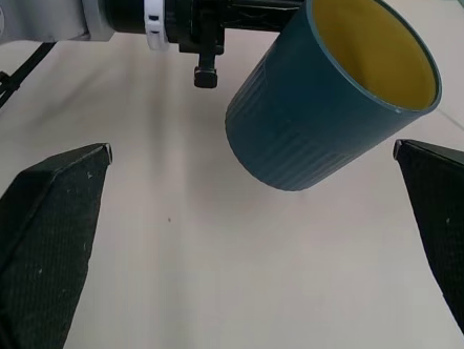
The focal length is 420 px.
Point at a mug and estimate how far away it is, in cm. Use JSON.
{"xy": [328, 93], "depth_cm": 17.1}
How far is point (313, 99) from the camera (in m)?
0.177
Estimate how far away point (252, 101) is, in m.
0.211
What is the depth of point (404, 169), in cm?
10.3
